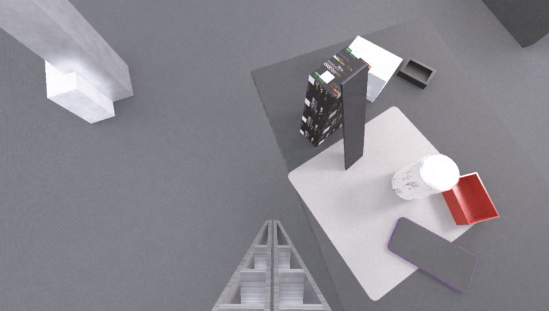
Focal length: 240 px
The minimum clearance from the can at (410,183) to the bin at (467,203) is 34 mm.
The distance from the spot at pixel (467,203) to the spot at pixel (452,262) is 129 mm.
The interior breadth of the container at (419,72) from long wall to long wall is 38 mm.
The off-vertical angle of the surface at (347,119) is 20°.
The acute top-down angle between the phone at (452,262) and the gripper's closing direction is 30°.
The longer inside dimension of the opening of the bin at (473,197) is 87 mm.
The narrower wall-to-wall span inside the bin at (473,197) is 58 mm.
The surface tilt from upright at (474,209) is 90°.
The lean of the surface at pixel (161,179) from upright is 90°.
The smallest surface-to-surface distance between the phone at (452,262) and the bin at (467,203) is 39 mm.
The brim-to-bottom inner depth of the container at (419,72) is 12 mm.
